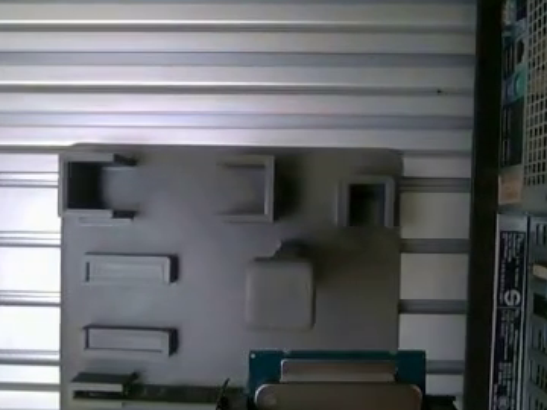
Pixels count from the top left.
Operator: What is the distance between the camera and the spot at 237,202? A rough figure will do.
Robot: Approx. 384 mm
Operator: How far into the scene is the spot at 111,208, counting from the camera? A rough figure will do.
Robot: Approx. 389 mm
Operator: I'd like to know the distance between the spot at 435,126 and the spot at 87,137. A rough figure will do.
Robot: Approx. 225 mm
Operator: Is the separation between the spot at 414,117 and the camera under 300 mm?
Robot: No
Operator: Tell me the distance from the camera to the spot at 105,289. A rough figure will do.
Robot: Approx. 387 mm
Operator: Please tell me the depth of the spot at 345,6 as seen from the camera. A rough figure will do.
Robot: Approx. 387 mm
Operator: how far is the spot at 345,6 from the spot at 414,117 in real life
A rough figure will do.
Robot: Approx. 83 mm
